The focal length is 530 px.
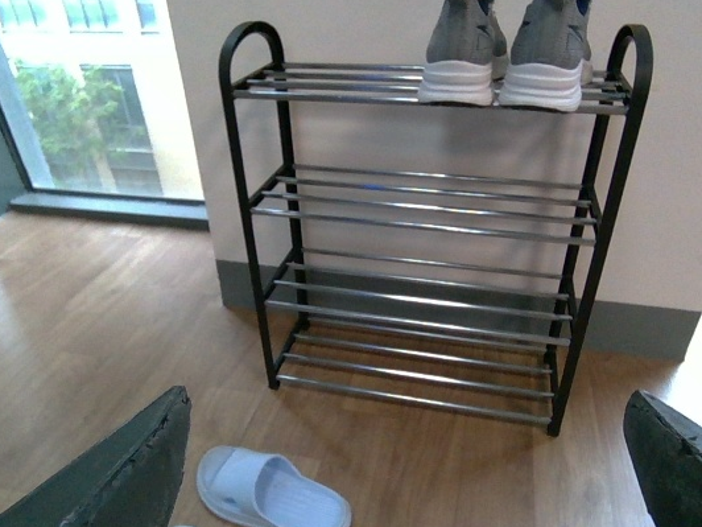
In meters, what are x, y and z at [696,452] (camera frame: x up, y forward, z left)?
(-0.029, 0.078, -0.054)

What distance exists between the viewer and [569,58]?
53.5 centimetres

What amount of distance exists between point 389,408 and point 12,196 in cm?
141.5

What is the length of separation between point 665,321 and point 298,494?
0.71m

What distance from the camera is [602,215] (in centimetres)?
62.3

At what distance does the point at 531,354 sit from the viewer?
0.99 m

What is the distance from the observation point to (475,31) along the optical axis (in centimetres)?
56.3

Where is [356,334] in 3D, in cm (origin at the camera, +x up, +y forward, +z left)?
(-14.2, 104.0, -1.2)

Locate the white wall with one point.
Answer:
[379, 15]

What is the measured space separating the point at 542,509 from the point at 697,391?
0.41 m

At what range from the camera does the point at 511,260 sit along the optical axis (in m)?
0.94

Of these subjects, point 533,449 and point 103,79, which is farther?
point 103,79

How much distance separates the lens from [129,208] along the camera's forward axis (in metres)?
1.56

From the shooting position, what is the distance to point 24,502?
0.07 metres

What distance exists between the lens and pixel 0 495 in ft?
2.58

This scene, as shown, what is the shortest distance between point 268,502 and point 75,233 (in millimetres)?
1133

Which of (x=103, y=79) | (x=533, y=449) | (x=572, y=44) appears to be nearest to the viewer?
(x=572, y=44)

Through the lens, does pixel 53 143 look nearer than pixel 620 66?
No
